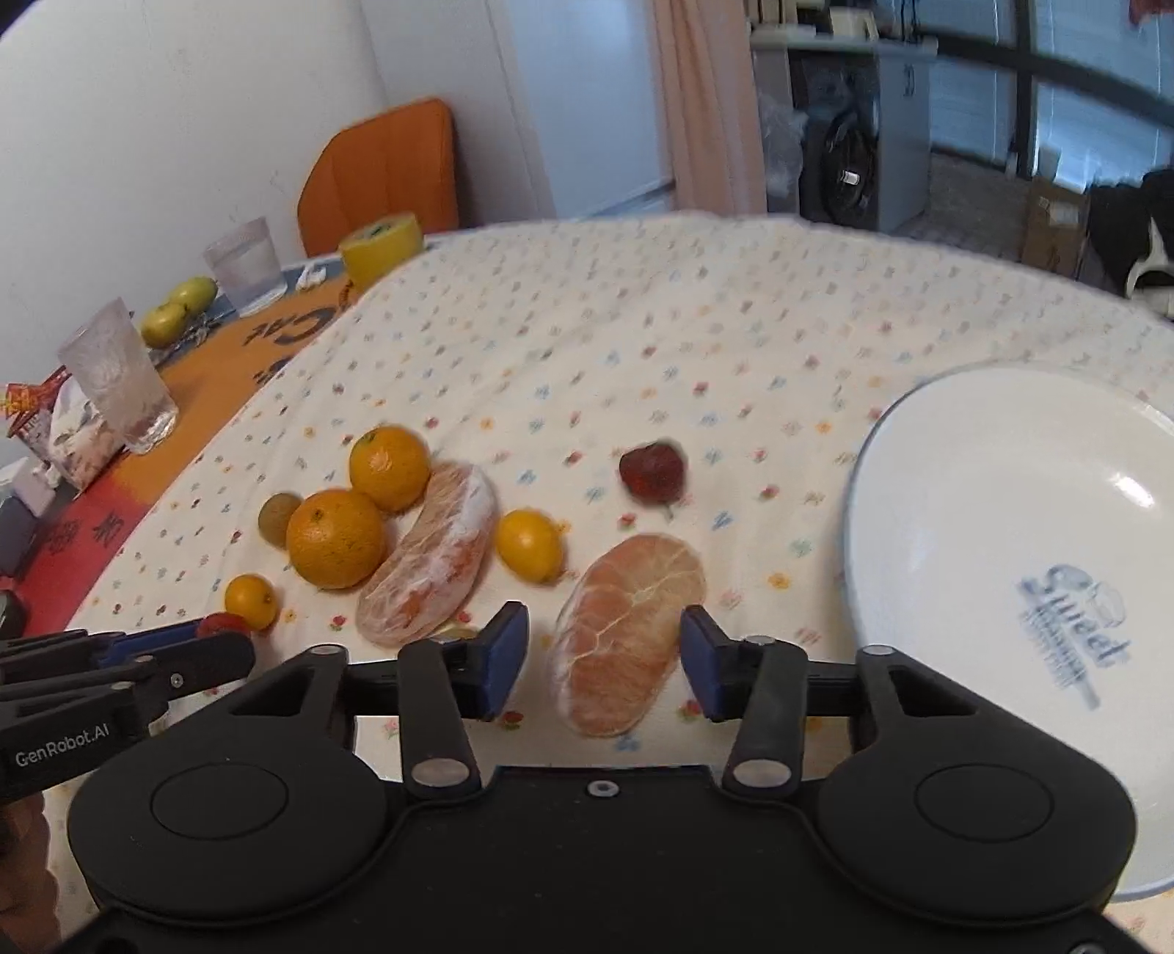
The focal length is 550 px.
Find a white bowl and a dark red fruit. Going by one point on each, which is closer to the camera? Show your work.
White bowl: pixel (991, 514), depth ≈ 17.0 cm
Dark red fruit: pixel (651, 470), depth ≈ 20.7 cm
Comparison: 17.0 < 20.7
Closer: white bowl
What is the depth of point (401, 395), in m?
0.307
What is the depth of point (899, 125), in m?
1.558
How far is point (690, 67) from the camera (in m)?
0.863
